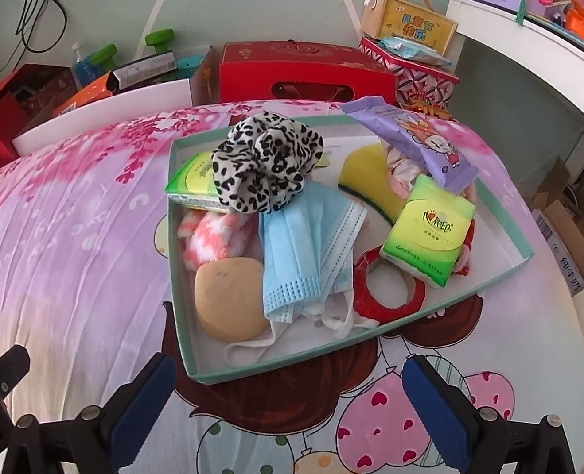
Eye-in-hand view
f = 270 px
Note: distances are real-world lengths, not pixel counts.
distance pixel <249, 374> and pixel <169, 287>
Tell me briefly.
8.8 cm or so.

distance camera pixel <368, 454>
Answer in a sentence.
The camera is 11.3 cm from pixel <368, 454>.

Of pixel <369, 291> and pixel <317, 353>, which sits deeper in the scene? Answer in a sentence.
I think pixel <369, 291>.

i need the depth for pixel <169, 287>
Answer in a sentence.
The depth is 17.8 cm.

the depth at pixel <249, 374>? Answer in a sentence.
It's roughly 13.5 cm from the lens.

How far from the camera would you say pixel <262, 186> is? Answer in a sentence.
That's 14.7 cm.

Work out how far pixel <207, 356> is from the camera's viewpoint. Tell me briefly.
Roughly 14.9 cm.

